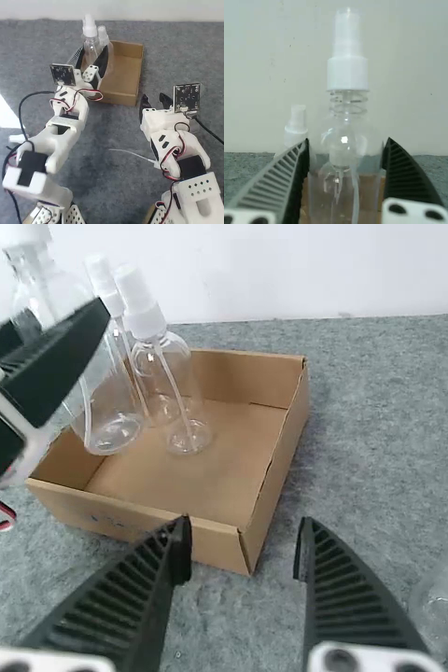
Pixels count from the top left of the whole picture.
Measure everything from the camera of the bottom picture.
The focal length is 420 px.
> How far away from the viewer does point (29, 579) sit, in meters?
about 0.303m
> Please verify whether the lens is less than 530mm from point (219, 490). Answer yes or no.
yes
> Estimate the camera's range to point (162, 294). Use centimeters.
about 48.1cm
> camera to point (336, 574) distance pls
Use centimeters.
about 10.0cm
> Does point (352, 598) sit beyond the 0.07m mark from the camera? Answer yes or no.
yes
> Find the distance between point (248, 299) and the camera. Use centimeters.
about 46.2cm
